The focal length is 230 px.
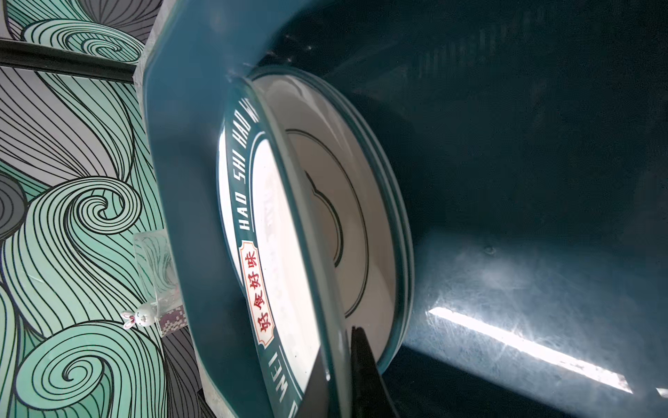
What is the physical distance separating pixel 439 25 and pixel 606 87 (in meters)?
0.06

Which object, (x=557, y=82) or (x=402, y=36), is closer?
(x=557, y=82)

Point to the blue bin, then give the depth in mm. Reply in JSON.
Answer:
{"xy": [173, 173], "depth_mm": 211}

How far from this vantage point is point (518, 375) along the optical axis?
0.11 metres

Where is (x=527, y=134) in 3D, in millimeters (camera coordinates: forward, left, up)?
(90, -71, 26)

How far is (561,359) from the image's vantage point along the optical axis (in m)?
0.10

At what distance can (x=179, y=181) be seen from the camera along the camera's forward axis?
0.702 feet

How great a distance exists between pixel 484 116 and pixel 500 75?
0.01 metres

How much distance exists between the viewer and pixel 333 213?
0.15 m

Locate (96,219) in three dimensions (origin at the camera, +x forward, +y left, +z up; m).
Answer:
(0.489, 0.517, -0.027)

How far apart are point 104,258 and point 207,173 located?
481 millimetres

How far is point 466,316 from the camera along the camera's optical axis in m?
0.12

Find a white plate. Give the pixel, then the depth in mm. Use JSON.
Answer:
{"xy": [267, 225], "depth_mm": 168}

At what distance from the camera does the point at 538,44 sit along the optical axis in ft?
0.27

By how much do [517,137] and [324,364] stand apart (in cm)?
10.4

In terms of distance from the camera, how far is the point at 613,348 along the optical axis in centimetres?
8.6

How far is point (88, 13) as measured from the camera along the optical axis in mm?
368

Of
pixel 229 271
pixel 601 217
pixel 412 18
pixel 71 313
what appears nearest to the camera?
pixel 601 217

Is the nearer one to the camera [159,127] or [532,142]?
[532,142]
